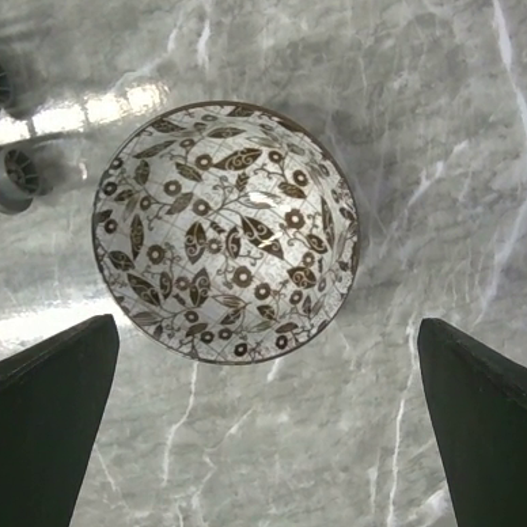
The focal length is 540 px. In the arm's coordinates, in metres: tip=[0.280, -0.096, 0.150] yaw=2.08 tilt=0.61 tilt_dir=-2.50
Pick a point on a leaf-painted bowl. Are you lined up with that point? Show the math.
Leaf-painted bowl: pixel (226, 217)
Spot straight below the gripper: (298, 233)
Gap right in the image ≈ -0.039 m
Gap up in the image ≈ 0.007 m
Image right, in the arm's axes = (cos(yaw), sin(yaw)) = (cos(2.08), sin(2.08)) = (-0.487, 0.873)
Image up, in the arm's axes = (-sin(yaw), cos(yaw)) = (-0.873, -0.487)
Move = gap right * image right + gap up * image up = -0.039 * (-0.487, 0.873) + 0.007 * (-0.873, -0.487) = (0.013, -0.037) m
Goal = tip + move = (0.280, -0.096) + (0.013, -0.037) = (0.293, -0.133) m
Length of the move = sqrt(0.013^2 + (-0.037)^2) = 0.039 m
Lined up (within 0.02 m)? 0.039 >= 0.02, so no
